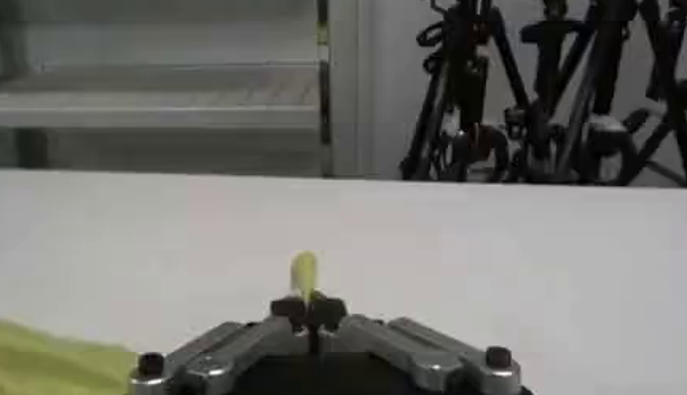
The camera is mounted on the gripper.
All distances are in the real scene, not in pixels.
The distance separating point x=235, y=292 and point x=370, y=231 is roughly 13cm.
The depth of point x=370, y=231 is 43cm.
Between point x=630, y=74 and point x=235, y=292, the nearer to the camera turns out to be point x=235, y=292.
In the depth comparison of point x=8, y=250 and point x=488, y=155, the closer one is point x=8, y=250.
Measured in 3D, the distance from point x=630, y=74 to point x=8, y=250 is 123cm.
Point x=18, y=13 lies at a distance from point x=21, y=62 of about 13cm.
